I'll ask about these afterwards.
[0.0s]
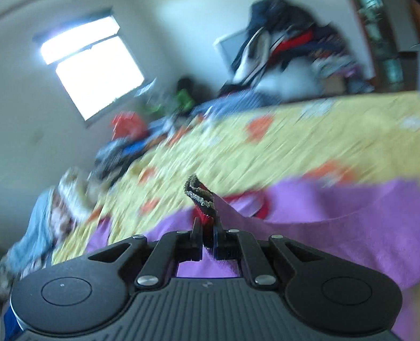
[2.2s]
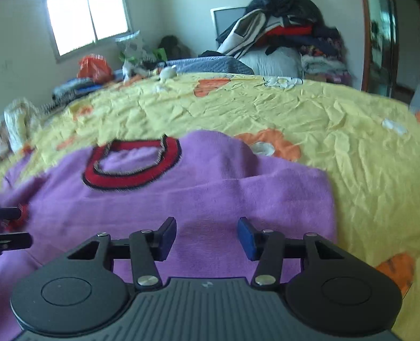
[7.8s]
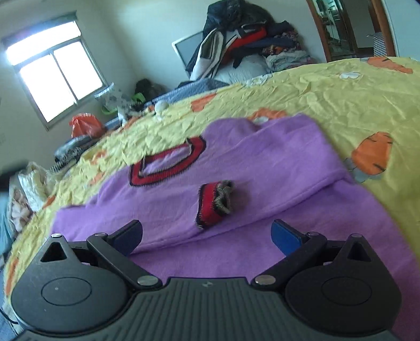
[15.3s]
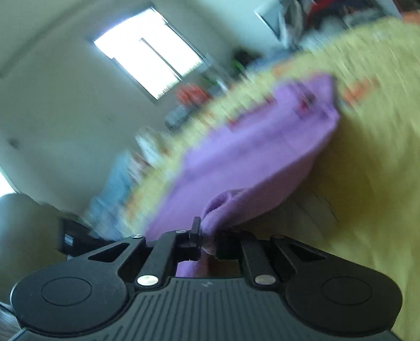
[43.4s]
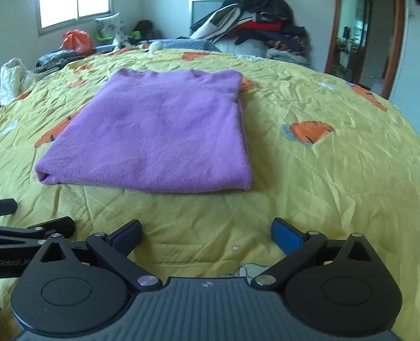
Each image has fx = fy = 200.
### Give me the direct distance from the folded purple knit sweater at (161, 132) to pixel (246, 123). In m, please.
0.1

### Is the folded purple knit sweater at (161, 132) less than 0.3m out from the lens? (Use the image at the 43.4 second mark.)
yes

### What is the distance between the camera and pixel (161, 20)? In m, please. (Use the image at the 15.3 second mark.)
2.4

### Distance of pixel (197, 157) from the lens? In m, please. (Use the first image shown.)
0.6

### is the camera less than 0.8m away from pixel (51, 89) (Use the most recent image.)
yes

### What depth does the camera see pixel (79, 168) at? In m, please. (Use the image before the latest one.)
2.0

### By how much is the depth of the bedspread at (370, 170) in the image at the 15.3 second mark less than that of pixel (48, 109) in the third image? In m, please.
1.5

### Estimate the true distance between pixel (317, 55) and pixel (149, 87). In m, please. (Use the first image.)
2.0

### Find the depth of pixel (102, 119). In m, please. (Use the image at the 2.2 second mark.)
0.4

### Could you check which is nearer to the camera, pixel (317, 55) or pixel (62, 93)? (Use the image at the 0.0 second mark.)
pixel (317, 55)

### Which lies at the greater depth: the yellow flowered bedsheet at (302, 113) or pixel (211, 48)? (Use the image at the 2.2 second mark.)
pixel (211, 48)

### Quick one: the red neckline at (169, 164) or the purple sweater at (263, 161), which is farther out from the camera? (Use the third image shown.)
red neckline

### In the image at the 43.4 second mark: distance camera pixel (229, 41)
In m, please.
1.6

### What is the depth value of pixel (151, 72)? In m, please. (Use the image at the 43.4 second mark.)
0.4

